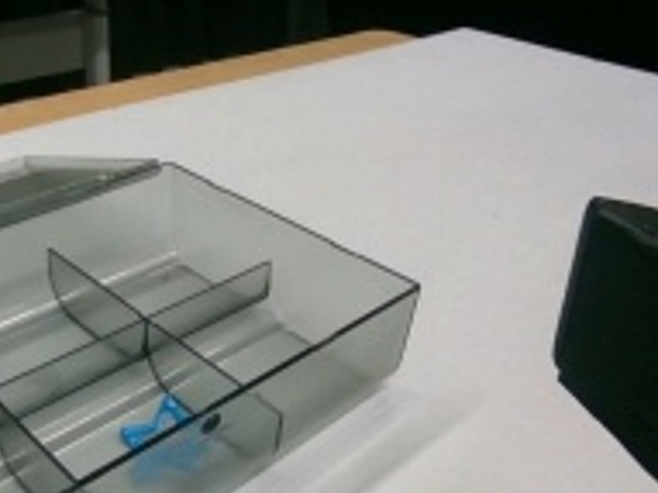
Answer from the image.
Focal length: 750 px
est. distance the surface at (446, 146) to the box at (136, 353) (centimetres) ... 28.8
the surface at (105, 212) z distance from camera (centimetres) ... 29.4
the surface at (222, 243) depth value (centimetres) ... 30.0
